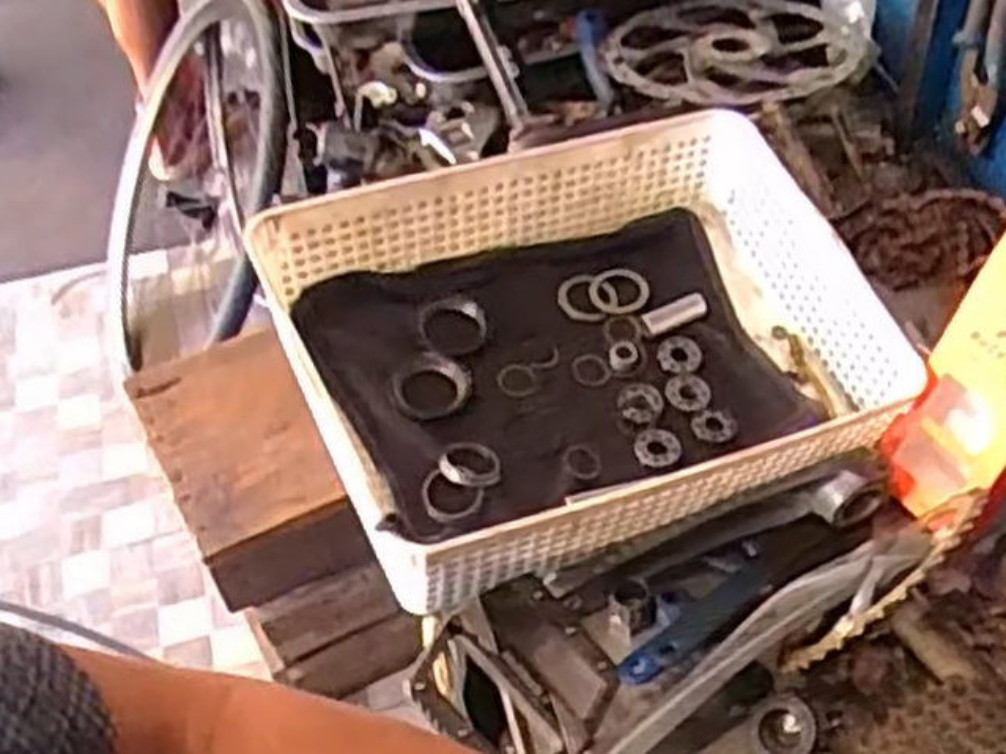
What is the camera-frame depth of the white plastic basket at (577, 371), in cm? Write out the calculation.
Edge pixels: (318, 433), (833, 227)
Real span parallel to the image plane ≈ 33.5 cm
Span in pixels = √((833 - 318)² + (433 - 227)²) = 555 px
Focal length ≈ 1140 px
Depth = focal length × real span / span in pixels = 1140 × 33.5 / 555 = 68.8 cm
